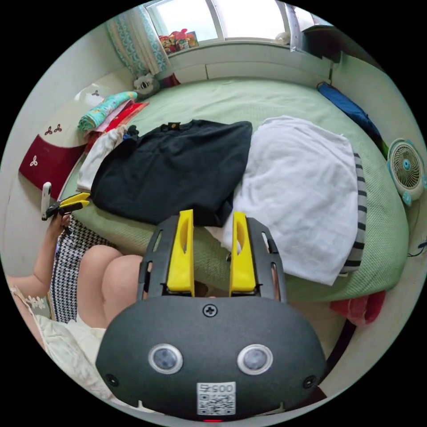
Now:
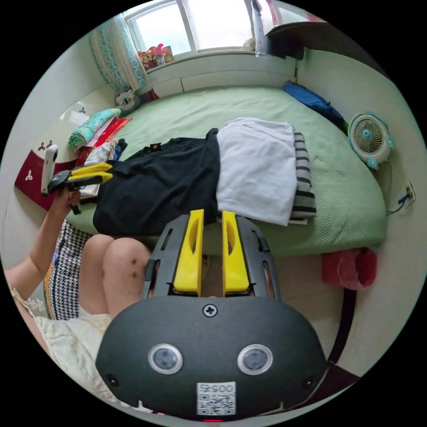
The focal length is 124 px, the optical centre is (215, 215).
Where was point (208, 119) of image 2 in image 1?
[239, 111]
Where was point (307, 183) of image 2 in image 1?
[363, 231]
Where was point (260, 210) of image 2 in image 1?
[310, 267]
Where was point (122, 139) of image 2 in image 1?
[134, 127]
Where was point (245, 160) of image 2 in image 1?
[303, 186]
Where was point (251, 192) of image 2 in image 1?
[306, 241]
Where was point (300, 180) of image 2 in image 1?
[358, 227]
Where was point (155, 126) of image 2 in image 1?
[173, 112]
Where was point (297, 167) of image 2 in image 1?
[357, 207]
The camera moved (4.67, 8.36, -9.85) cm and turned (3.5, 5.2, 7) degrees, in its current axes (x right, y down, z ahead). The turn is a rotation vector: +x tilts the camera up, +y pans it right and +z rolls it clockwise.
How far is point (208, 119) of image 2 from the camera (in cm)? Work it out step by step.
In image 1: (239, 111)
Lens distortion: too large to triangulate
Depth ~ 53.7 cm
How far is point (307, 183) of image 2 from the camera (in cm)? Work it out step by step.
In image 1: (363, 231)
Lens distortion: too large to triangulate
Depth ~ 25.1 cm
